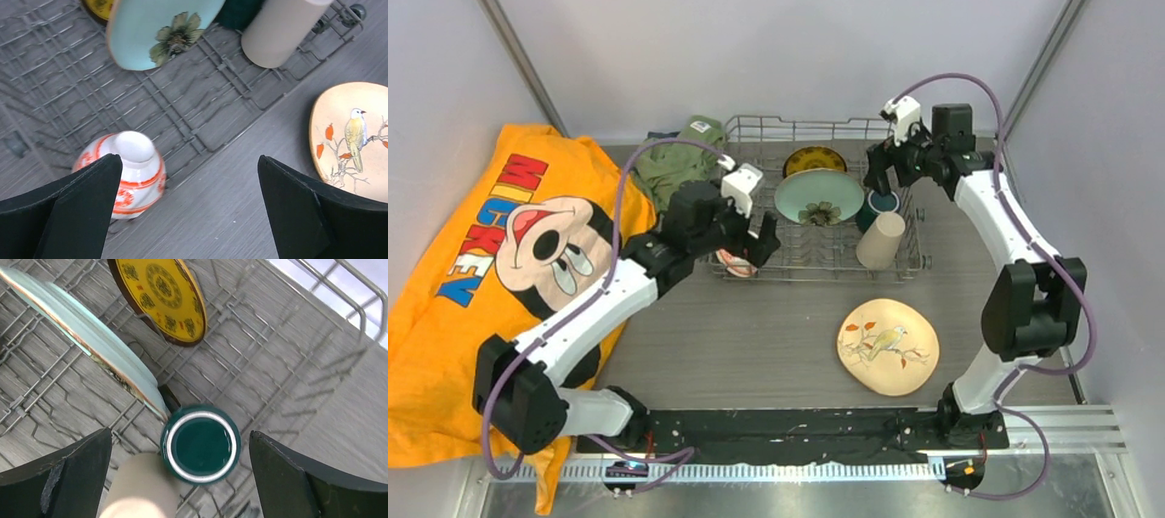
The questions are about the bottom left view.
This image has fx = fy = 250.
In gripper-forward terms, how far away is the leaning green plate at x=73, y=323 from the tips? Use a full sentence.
The fingertips would draw even with the leaning green plate at x=73, y=323 after a forward move of 6.1 cm.
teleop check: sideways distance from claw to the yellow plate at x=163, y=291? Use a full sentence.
Lining my fingers up with the yellow plate at x=163, y=291 takes a sideways move of 2.1 cm to the left.
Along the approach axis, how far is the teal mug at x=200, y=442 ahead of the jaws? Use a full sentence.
Projected onto the approach axis, the distance from the fingertips to the teal mug at x=200, y=442 comes to 5.2 cm.
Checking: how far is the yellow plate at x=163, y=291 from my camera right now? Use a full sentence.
The range from the camera to the yellow plate at x=163, y=291 is 28.9 cm.
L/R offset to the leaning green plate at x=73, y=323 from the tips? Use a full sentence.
The left-right offset of the leaning green plate at x=73, y=323 with respect to the end effector is 6.8 cm to the left.
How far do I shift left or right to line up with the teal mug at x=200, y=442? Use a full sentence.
The lateral shift required before the jaws line up with the teal mug at x=200, y=442 is 1.9 cm to the right.
